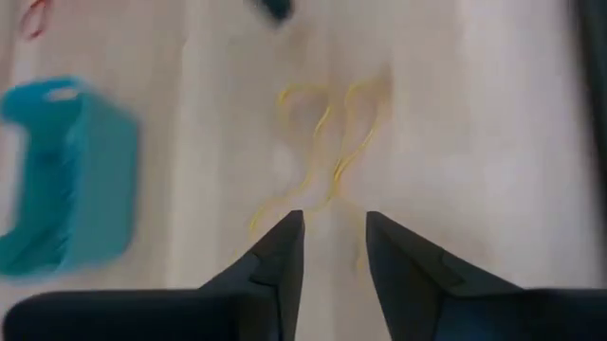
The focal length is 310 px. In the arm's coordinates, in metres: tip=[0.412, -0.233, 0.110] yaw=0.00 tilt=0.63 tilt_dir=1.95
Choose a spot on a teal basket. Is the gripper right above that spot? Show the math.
Teal basket: at (79, 202)
Where the gripper would land: (360, 234)
Offset right in the image ≈ -0.197 m
Offset up in the image ≈ 0.022 m
Image right, in the arm's axes = (cos(yaw), sin(yaw)) = (cos(0.00), sin(0.00)) = (1.000, 0.000)
Image up, in the arm's axes = (-sin(yaw), cos(yaw)) = (0.000, 1.000)
Move = offset right × image right + offset up × image up = -0.197 × (1.000, 0.000) + 0.022 × (0.000, 1.000) = (-0.197, 0.022) m
New position = tip + move = (0.412, -0.233) + (-0.197, 0.022) = (0.215, -0.211) m
Length of the move = √((-0.197)² + 0.022²) = 0.198 m
Lined up (within 0.02 m)? 0.198 ≥ 0.02, so no
